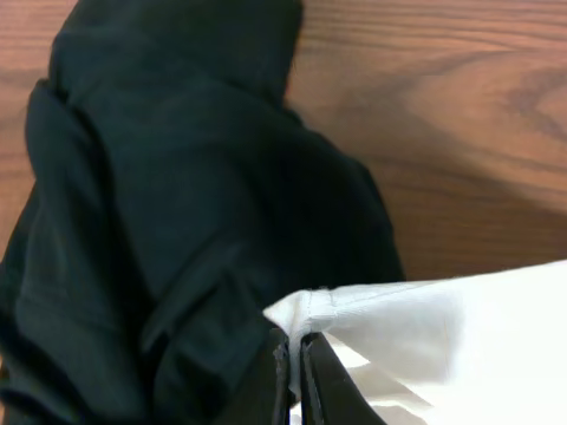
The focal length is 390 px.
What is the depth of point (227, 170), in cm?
22.3
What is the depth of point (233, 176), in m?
0.221
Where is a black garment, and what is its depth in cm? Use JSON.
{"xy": [202, 211], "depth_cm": 21.8}
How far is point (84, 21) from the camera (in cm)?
24.4
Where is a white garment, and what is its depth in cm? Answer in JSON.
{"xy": [533, 344], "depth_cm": 18.5}
